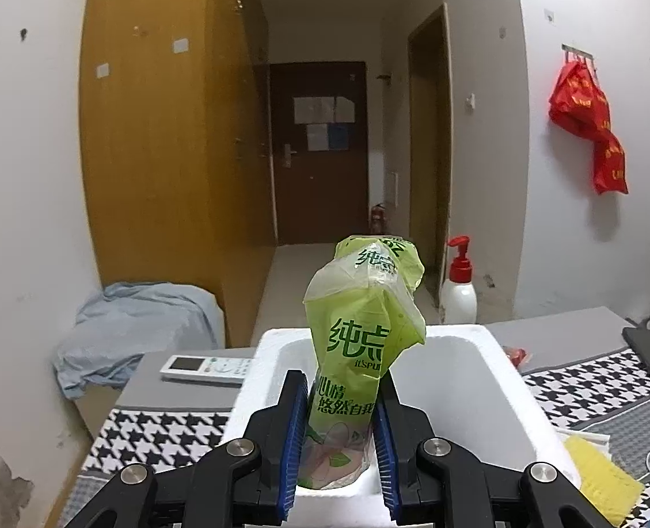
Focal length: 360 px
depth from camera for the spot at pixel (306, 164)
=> Roughly 3.78 meters from the viewpoint.
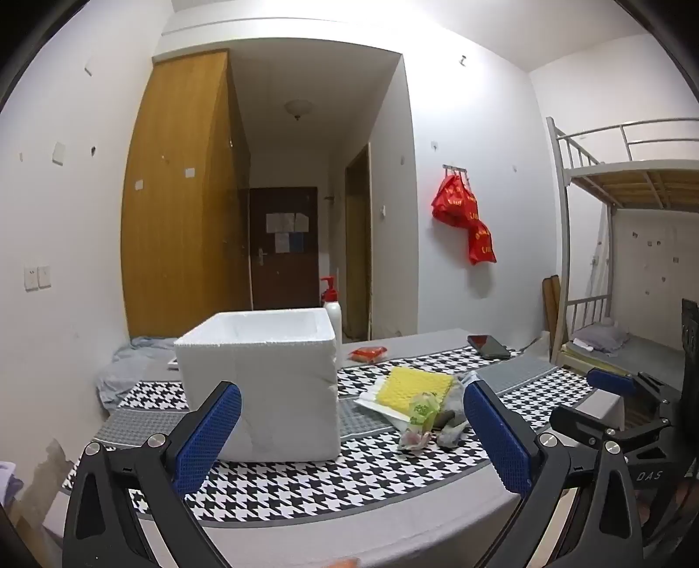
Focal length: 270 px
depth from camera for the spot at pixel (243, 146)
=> Roughly 2.65 meters from the viewpoint.
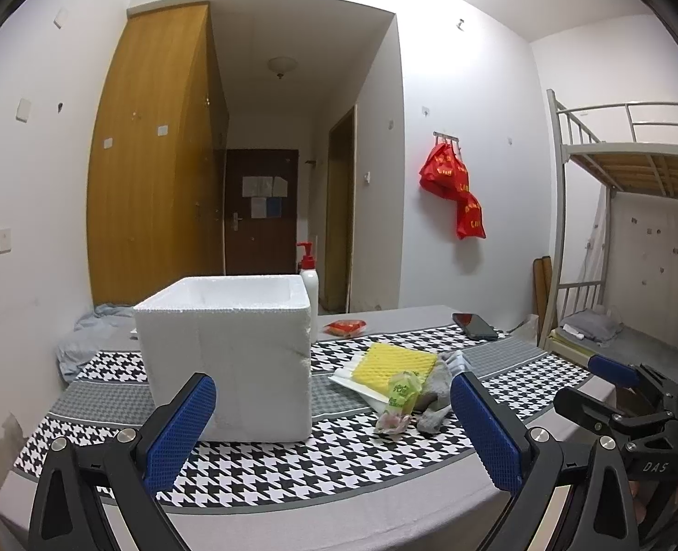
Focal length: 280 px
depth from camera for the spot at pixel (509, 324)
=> Roughly 2.03 meters from the viewpoint.
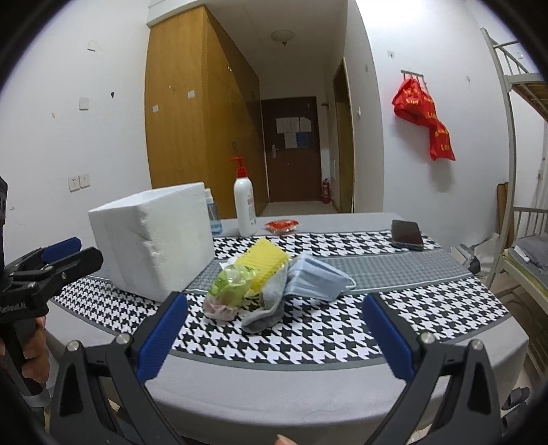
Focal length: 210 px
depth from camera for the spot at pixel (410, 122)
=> Roughly 1.08 meters from the viewpoint.
